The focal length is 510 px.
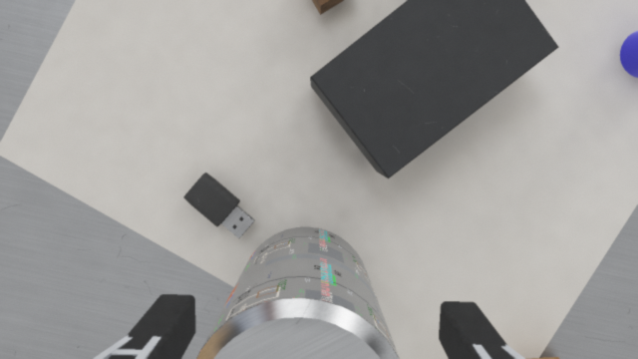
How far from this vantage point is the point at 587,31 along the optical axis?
0.26 metres

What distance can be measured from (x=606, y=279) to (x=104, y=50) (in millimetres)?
285

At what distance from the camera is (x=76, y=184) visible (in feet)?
0.85

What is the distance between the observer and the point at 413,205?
262 millimetres

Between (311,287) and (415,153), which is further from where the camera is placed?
(415,153)

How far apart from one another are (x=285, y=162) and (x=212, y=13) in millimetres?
83

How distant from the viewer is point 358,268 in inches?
8.45

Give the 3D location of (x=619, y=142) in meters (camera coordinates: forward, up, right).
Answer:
(0.260, 0.019, 0.154)

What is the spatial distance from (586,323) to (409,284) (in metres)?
0.10

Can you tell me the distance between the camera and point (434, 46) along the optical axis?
21.2 cm

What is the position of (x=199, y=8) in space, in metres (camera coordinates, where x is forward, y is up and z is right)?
(0.253, 0.085, -0.059)

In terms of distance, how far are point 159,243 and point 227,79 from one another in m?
0.09

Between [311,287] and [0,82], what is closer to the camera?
[311,287]

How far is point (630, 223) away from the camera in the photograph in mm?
264

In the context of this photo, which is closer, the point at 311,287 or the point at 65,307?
the point at 311,287

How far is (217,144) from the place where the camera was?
0.26 metres

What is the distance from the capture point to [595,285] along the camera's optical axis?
0.27m
